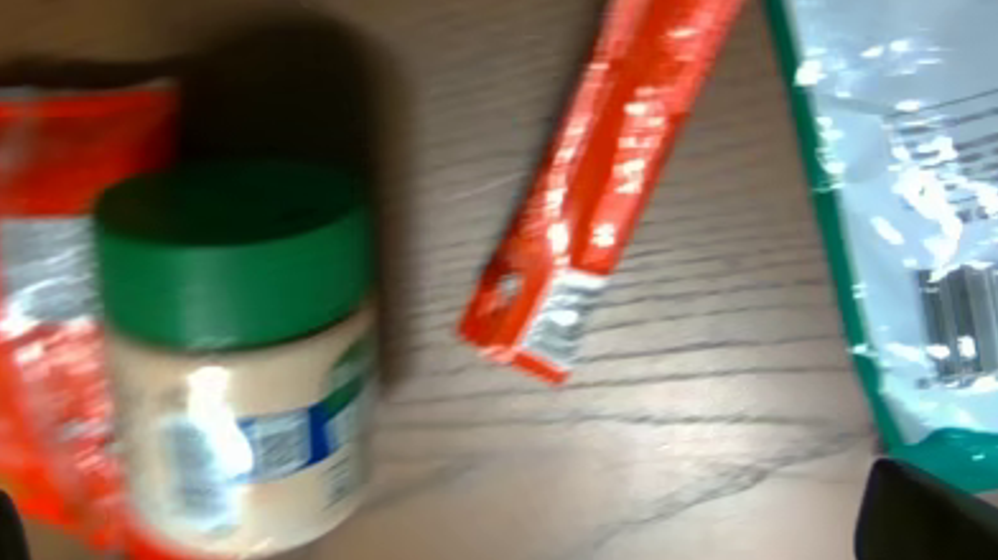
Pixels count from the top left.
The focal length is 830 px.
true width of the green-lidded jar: 6 centimeters
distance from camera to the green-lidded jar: 17 centimeters
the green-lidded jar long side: 10 centimeters
